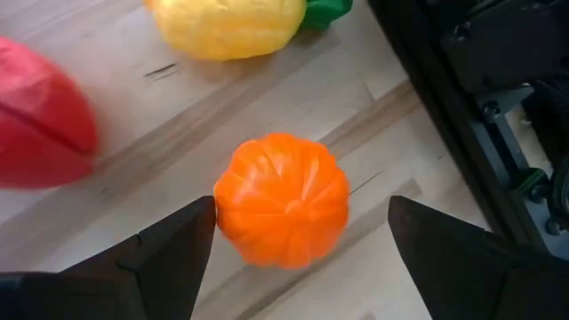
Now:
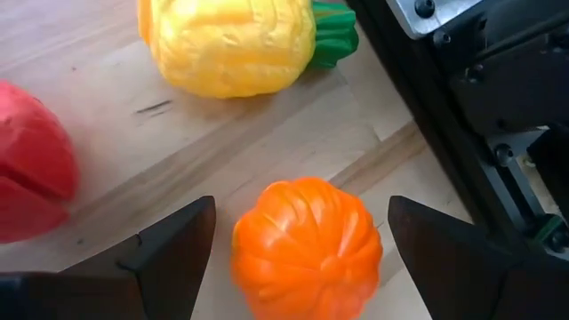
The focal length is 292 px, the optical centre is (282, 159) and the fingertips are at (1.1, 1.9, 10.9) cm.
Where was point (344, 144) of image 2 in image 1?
[339, 102]
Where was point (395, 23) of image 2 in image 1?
out of view
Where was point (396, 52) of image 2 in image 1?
[391, 12]
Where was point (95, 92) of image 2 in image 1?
[107, 57]
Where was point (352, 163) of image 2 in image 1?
[346, 121]
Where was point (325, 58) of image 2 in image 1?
[319, 19]
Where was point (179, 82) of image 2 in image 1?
[180, 46]
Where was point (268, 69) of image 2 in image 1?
[261, 32]
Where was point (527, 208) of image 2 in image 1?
[512, 162]
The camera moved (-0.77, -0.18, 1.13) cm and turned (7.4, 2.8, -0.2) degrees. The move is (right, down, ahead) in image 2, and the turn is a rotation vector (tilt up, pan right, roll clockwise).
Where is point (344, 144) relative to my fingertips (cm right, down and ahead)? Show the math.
In image 1: (339, 102)
Lens distortion: small
Corrected for the turn = (339, 102) rotated by (-7.4, -2.8, 0.2) degrees = (324, 141)
Shift in x = 324 - 344 = -20 px
Pixels from centre = 324 - 282 = 42 px
Depth = (focal length × move right - pixels from centre × move ahead) / shift = (292 × (-0.77) - 42 × 1.13) / (-20) = (-224.84 - 47.46) / (-20) = -272.3 / (-20) = 13.6 cm
Right of the camera = (x - centre x) × depth / focal length = (344 - 282) × 13.6 / 292 = 2.9 cm
Down from the camera = (y - centre y) × depth / focal length = (144 - 159) × 13.6 / 292 = -0.7 cm
Offset = (right, down, depth) - fingertips = (2.9, -0.7, 13.6) - (1.1, 1.9, 10.9) = (1.8, -2.6, 2.7) cm
Between the fingers? no
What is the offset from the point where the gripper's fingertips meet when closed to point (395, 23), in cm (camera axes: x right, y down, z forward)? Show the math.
In image 1: out of view, so can't triangulate
Depth by eye ≈ 12.5 cm
Right of the camera = (x - centre x) × depth / focal length = (395 - 282) × 12.5 / 292 = 4.8 cm
Down from the camera = (y - centre y) × depth / focal length = (23 - 159) × 12.5 / 292 = -5.8 cm
Offset = (right, down, depth) - fingertips = (4.8, -5.8, 12.5) - (1.1, 1.9, 10.9) = (3.7, -7.7, 1.6) cm
Between the fingers? no
